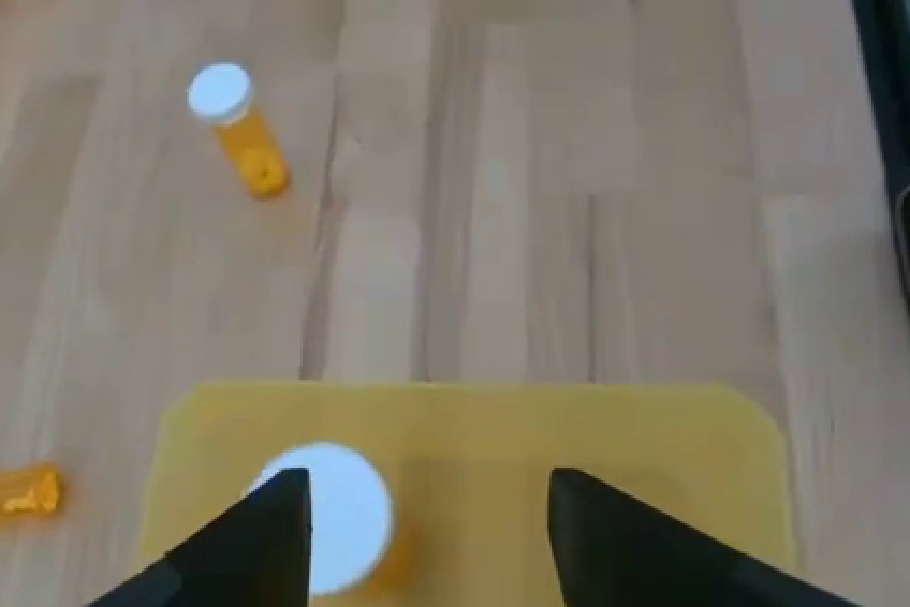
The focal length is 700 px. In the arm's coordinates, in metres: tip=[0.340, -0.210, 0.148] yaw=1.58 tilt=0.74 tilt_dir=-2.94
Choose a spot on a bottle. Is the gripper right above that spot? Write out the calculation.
Bottle: pixel (219, 89)
Where the gripper would land: (473, 590)
Offset right in the image ≈ -0.088 m
Offset up in the image ≈ 0.190 m
Image right, in the arm's axes = (cos(yaw), sin(yaw)) = (cos(1.58), sin(1.58)) = (-0.009, 1.000)
Image up, in the arm's axes = (-sin(yaw), cos(yaw)) = (-1.000, -0.009)
Move = offset right · image right + offset up · image up = -0.088 · (-0.009, 1.000) + 0.190 · (-1.000, -0.009) = (-0.189, -0.090) m
Target = tip + move = (0.340, -0.210) + (-0.189, -0.090) = (0.151, -0.300) m
Length of the move = √((-0.189)² + (-0.090)²) = 0.209 m
Lined up (within 0.02 m)? 0.209 ≥ 0.02, so no
